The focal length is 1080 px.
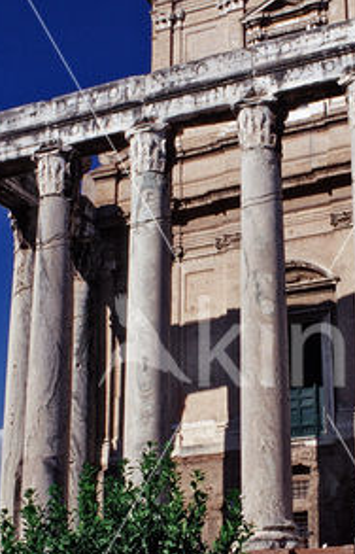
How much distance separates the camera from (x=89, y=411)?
3094cm

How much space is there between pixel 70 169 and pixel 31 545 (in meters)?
18.1

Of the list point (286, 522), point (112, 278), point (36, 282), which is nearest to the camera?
point (286, 522)

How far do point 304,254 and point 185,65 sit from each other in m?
6.45

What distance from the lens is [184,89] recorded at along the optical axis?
2669 cm

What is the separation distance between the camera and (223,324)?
30462 millimetres

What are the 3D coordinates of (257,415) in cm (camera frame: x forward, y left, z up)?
(2281, -170, -293)

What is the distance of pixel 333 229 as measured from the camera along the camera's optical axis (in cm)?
2984

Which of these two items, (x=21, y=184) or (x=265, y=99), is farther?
(x=21, y=184)

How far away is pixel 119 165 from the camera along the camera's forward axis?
3343 centimetres

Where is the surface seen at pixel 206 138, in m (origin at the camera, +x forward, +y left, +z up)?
(33.16, -0.90, 4.18)

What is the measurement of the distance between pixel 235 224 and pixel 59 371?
27.3 ft

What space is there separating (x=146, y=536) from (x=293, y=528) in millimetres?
12218

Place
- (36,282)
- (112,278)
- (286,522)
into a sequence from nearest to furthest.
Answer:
(286,522)
(36,282)
(112,278)

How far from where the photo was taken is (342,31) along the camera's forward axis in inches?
994

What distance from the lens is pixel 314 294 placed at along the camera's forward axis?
29.5 metres

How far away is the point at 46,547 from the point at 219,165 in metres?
23.1

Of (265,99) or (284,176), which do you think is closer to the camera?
(265,99)

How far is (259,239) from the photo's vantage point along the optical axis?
2439 centimetres

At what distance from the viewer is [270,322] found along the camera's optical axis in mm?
23616

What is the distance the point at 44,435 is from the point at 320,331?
8433 mm

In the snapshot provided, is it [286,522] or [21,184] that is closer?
[286,522]

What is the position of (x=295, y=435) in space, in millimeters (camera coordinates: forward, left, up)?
(27990, -3086, -4155)
